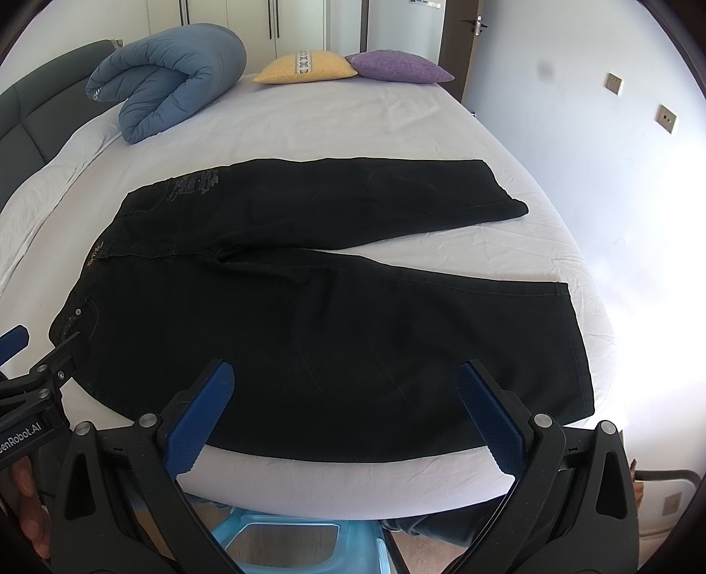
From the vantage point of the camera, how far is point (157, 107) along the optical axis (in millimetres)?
706

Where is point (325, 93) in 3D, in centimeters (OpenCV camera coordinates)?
(-9.0, -76.2, 84.8)

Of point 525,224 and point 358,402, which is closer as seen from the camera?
point 358,402

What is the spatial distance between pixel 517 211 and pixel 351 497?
0.611 m

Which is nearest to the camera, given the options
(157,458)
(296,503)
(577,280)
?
(157,458)

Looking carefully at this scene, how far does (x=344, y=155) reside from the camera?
0.582 meters

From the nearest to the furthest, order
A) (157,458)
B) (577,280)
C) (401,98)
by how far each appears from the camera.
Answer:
(157,458), (577,280), (401,98)

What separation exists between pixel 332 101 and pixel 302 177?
53.3cm

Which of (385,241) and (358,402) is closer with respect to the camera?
(358,402)

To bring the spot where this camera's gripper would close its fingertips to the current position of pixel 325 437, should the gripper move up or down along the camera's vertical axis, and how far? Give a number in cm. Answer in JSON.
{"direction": "down", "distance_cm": 13.3}

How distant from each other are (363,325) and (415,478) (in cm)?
21.2

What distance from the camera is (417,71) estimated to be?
90.5 cm

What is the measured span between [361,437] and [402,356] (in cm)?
11.5

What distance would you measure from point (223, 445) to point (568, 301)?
60.3 centimetres

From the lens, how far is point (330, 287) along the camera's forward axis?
379 mm

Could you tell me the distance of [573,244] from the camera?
0.472 metres

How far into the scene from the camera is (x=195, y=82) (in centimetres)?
67.4

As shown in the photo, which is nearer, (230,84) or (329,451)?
(329,451)

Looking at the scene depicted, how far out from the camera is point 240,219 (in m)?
0.437

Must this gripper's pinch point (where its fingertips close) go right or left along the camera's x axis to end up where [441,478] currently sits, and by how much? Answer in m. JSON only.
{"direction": "right", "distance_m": 0.111}

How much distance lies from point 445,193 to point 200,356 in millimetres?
529

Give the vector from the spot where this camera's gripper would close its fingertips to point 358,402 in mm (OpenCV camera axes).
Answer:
(10, 96, 177)

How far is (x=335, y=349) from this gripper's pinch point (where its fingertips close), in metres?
0.215

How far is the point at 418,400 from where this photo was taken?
1.006ft

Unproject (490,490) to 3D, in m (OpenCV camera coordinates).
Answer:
(0.184, 0.258, 0.245)

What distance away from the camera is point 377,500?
248 millimetres

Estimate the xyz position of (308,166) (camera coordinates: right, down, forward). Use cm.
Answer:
(-8.6, -26.4, 53.1)
